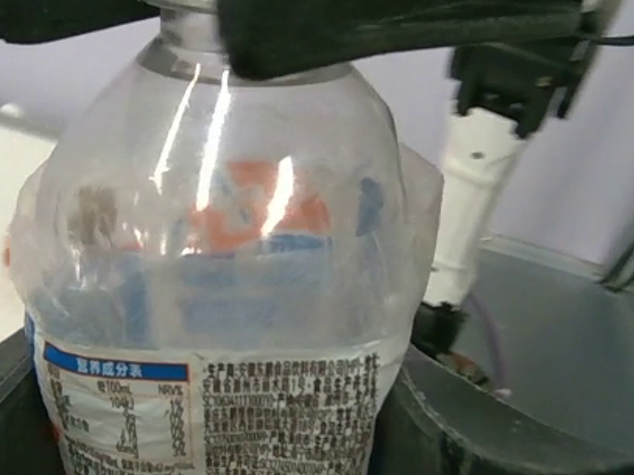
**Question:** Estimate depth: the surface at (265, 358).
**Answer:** about 85 millimetres

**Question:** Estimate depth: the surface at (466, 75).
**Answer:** about 500 millimetres

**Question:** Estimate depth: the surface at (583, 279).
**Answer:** about 937 millimetres

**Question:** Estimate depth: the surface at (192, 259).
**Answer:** about 81 millimetres

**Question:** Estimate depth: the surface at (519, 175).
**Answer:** about 920 millimetres

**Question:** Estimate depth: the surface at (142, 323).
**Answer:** about 82 millimetres

